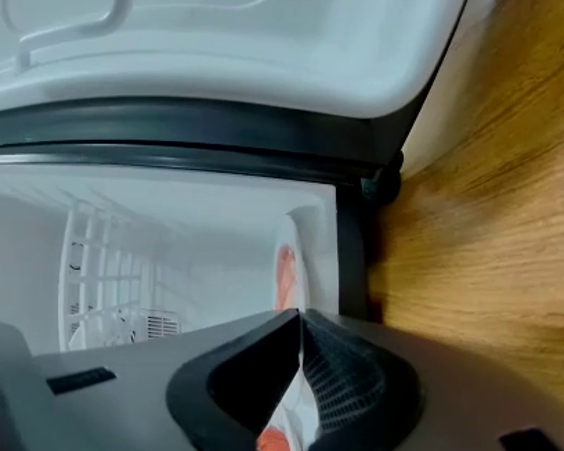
closest to lens, the spot at <447, 310> or the spot at <228, 307>:
spot at <447, 310>
the spot at <324, 140> distance from viewpoint (millimetres):
95
the spot at <478, 263> range from camera (millimetres):
78
the spot at <324, 253> distance from viewpoint (millimetres):
143
